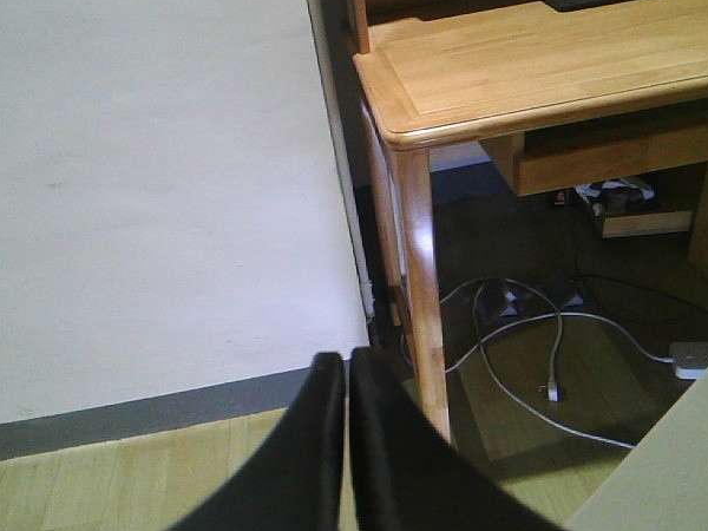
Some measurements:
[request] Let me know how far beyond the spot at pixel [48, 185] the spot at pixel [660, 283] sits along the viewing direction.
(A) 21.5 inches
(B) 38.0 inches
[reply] (A) 21.5 inches
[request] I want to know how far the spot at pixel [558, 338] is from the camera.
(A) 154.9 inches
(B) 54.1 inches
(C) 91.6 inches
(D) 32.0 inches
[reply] (B) 54.1 inches
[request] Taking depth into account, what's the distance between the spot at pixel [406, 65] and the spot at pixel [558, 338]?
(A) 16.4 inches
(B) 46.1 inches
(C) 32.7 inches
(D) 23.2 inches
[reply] (C) 32.7 inches
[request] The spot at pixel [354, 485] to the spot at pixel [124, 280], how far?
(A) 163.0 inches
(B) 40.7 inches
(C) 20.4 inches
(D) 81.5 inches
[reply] (B) 40.7 inches
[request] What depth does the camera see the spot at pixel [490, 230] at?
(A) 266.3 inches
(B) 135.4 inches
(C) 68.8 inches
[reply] (C) 68.8 inches
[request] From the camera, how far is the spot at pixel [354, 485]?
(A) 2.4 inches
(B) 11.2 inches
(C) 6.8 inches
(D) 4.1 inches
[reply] (D) 4.1 inches
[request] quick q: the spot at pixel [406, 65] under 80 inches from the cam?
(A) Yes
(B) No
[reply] (A) Yes
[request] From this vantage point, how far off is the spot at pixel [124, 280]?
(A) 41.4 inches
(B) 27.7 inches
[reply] (A) 41.4 inches
